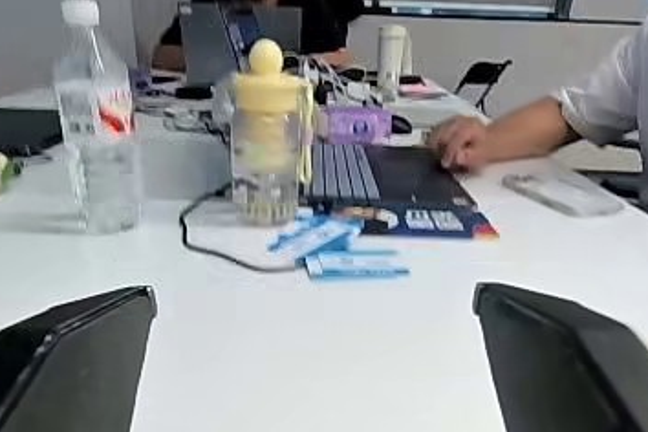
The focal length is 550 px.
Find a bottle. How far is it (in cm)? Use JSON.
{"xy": [97, 121], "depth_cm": 56.1}
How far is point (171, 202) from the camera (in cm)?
72.0
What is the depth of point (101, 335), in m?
0.082
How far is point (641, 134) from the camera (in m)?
0.888
